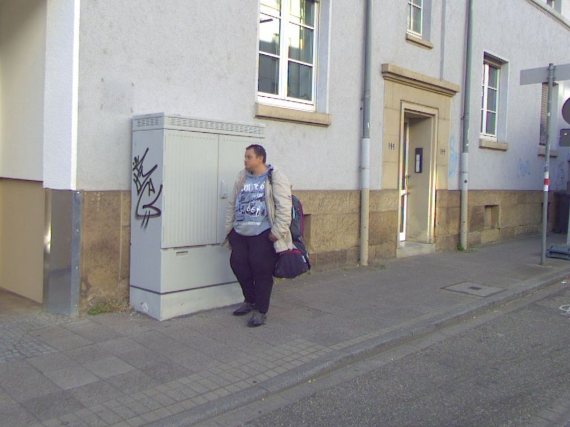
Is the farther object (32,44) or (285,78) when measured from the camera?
(285,78)

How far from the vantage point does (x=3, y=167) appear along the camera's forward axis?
19.0ft

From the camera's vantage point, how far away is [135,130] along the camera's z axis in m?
5.28

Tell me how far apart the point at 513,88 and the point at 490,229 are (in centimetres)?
307

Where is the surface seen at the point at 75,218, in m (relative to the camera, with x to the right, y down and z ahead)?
(-1.91, 0.04, 4.93)

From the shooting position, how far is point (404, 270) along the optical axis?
821 cm

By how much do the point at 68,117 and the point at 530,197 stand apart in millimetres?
12092

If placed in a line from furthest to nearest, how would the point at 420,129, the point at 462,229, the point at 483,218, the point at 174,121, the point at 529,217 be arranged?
the point at 529,217, the point at 483,218, the point at 462,229, the point at 420,129, the point at 174,121

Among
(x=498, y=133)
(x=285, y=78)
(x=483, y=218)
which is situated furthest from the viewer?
(x=498, y=133)

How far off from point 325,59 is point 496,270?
12.9 feet

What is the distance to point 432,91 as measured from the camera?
10111 millimetres

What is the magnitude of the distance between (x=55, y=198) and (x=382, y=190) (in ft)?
17.8

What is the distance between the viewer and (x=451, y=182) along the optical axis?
1101 cm

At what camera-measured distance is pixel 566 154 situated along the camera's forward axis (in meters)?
16.5

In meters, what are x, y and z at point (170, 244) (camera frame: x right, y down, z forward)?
(-1.05, 0.27, 5.07)

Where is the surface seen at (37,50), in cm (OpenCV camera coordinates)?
(-243, -155, 521)

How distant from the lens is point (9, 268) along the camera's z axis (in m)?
5.91

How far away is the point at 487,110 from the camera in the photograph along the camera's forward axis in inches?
493

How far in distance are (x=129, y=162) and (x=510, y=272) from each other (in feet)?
19.6

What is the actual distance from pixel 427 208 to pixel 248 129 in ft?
18.3

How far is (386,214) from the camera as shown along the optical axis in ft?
29.9

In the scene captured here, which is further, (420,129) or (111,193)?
(420,129)
